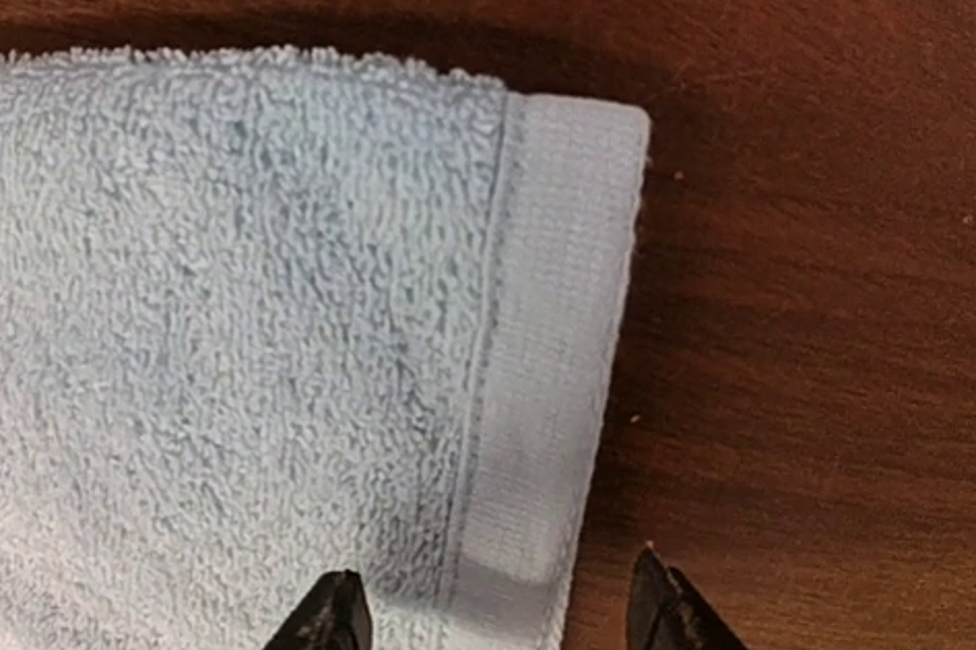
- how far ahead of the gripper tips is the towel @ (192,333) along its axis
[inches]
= 0.6
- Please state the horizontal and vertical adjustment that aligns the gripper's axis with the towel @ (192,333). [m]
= left: 0.044; up: 0.036
